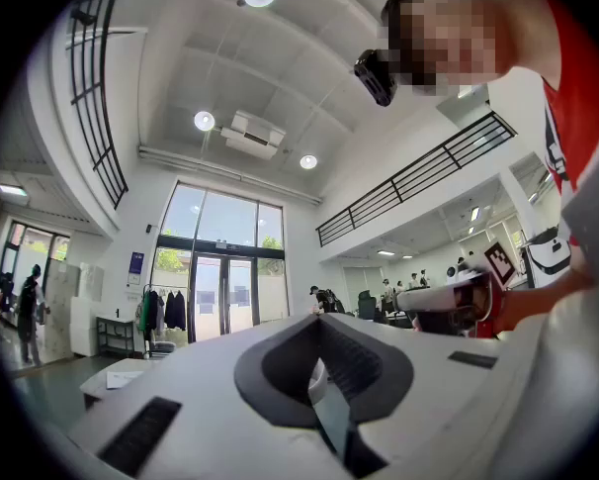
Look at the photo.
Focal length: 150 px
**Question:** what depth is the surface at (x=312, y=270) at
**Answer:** 4.329 m.

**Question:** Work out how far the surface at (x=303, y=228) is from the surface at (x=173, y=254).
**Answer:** 3.564 m.

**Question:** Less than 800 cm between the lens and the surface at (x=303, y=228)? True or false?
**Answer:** True.

